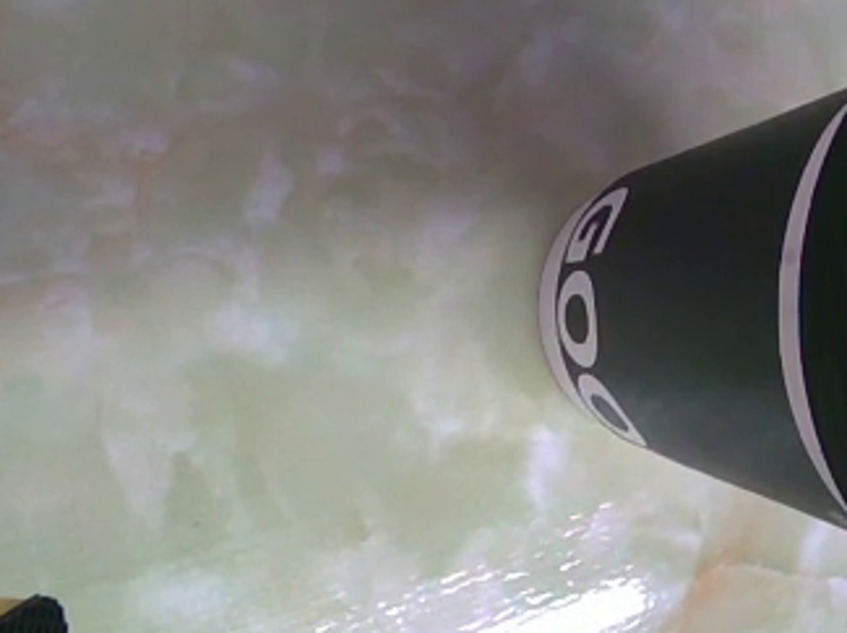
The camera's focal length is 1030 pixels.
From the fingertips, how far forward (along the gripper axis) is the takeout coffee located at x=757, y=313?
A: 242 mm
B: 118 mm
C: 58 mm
C

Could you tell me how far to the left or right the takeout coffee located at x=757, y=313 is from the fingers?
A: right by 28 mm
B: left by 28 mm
A

